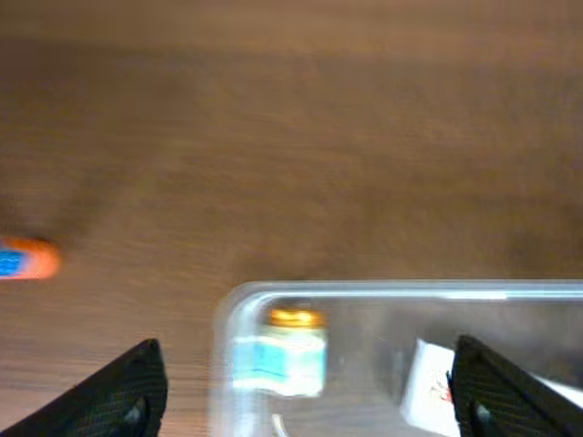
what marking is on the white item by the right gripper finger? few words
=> small dark print
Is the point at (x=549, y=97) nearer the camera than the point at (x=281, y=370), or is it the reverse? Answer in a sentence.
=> The point at (x=281, y=370) is closer.
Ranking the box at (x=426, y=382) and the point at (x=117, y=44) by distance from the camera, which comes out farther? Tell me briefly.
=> the point at (x=117, y=44)
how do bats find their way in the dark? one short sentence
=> Most bats use echolocation, listening for echoes of their own calls.
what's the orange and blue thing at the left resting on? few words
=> the brown wooden surface
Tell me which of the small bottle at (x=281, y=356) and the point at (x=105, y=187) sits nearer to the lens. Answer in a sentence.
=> The small bottle at (x=281, y=356) is closer to the camera.
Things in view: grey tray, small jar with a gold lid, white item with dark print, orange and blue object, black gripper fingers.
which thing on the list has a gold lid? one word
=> jar
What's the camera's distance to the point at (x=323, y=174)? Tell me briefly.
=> Somewhere near 29.9 centimeters.
